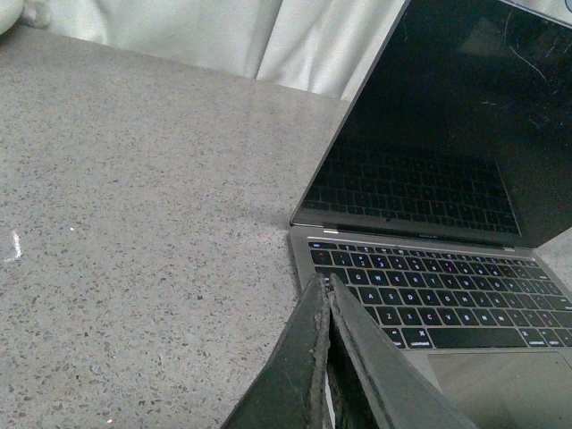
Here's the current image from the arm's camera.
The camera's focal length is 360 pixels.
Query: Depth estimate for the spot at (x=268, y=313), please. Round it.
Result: Somewhere near 10 inches.
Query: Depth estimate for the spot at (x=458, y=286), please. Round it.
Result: Somewhere near 13 inches.
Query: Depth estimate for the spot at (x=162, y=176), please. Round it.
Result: Somewhere near 13 inches.
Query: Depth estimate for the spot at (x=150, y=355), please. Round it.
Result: Somewhere near 8 inches.
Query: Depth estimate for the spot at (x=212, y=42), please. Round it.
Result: Somewhere near 21 inches.
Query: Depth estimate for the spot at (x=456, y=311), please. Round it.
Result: Somewhere near 12 inches.
